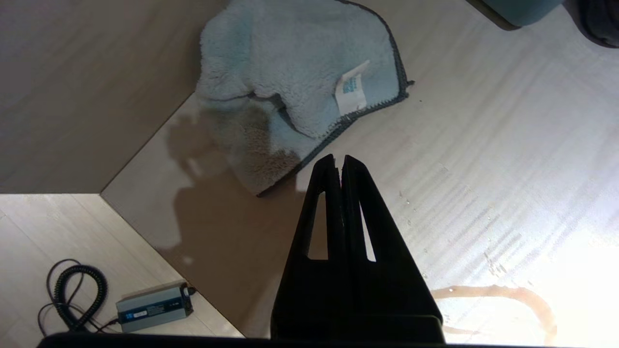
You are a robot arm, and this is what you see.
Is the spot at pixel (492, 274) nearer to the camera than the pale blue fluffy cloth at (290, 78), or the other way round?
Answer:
Pretty sure it's the pale blue fluffy cloth at (290, 78).
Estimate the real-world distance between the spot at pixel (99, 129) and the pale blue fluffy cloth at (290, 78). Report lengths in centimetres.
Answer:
Somewhere around 12.2 centimetres.
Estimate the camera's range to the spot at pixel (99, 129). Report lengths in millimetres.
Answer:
The spot at pixel (99, 129) sits about 193 millimetres away.
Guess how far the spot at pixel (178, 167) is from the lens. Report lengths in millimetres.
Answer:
The spot at pixel (178, 167) sits about 244 millimetres away.
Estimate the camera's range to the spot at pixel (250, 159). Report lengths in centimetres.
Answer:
22.7 centimetres.
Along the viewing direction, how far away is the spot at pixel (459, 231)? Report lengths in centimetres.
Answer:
Somewhere near 23.6 centimetres.
